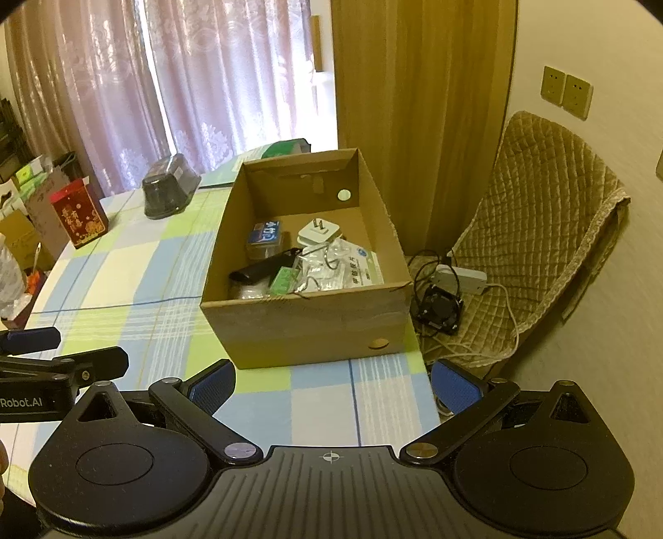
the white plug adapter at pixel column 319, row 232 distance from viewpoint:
508 mm.
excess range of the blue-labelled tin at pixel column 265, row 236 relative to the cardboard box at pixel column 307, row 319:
176 mm.
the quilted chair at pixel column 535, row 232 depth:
605 mm.
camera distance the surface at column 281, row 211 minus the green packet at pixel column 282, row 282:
187 mm.
